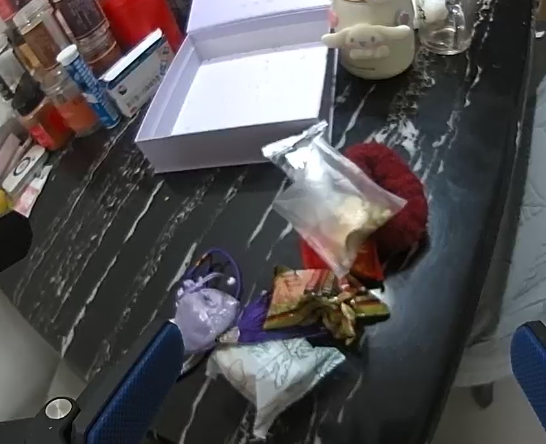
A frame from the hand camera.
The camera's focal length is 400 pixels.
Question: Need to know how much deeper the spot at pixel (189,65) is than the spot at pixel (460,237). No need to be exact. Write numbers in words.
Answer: two hundred twenty-two millimetres

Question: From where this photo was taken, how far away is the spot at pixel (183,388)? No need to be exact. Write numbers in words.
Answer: three hundred thirty-eight millimetres

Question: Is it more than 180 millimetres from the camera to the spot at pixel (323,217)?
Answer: yes

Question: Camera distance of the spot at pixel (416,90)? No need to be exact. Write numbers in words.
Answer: four hundred thirty-four millimetres

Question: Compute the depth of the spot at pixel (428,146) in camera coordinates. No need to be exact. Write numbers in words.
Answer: three hundred eighty-nine millimetres

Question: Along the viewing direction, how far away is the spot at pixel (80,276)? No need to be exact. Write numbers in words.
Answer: four hundred forty-four millimetres

